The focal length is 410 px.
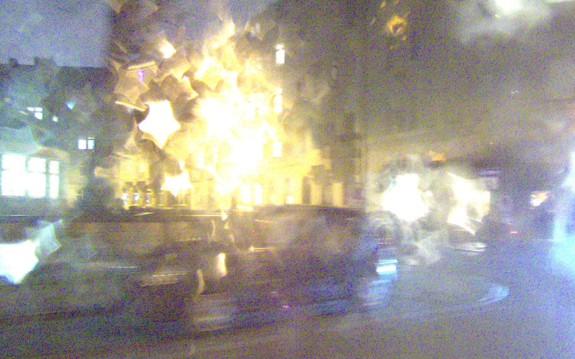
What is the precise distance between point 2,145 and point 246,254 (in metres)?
24.0

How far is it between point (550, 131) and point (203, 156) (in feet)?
109

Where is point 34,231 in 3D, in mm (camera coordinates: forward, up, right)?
(6727, -872, -4446)

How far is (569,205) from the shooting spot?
1794 centimetres

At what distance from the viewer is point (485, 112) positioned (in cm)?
1847

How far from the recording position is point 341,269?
5.45 m

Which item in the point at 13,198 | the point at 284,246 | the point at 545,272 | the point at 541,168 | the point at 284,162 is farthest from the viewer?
the point at 284,162

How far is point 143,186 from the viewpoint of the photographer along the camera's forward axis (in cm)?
5123

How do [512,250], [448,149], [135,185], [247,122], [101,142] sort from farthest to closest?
[135,185] → [247,122] → [448,149] → [512,250] → [101,142]

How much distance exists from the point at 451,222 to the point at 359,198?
10581mm

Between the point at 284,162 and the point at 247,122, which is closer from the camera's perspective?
the point at 284,162

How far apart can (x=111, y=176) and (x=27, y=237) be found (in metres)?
5.08

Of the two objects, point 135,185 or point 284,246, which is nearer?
point 284,246

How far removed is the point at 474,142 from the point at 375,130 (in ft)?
20.0

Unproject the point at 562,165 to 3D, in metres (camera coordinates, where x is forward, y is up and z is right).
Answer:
(17.45, 0.52, 10.86)

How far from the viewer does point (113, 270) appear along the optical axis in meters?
7.16

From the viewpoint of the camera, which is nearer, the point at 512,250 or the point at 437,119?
the point at 512,250

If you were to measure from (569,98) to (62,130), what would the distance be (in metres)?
55.5

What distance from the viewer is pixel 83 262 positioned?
22.7 feet

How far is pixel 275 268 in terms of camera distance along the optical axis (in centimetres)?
488

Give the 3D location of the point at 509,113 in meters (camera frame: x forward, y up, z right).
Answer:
(17.71, 2.55, 8.94)

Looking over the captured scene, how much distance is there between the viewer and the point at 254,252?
4.79 m

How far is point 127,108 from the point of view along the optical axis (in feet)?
41.6
